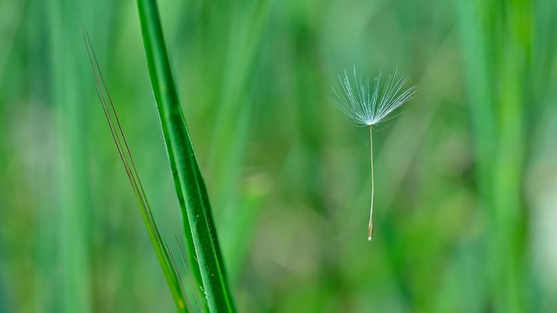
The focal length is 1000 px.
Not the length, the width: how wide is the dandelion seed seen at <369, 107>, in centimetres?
0.7 cm
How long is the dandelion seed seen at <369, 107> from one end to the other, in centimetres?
1.4 cm
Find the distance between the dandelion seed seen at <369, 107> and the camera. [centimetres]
8.7 cm
